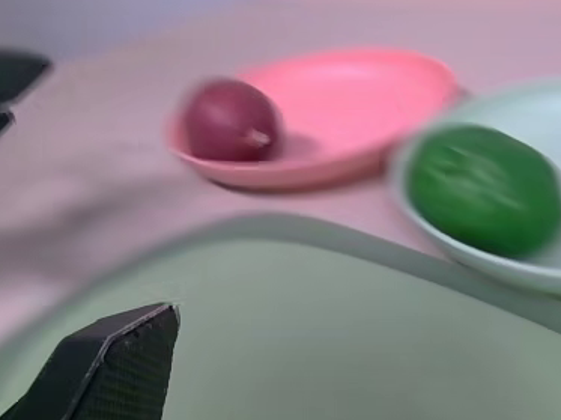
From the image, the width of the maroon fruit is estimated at six centimetres.
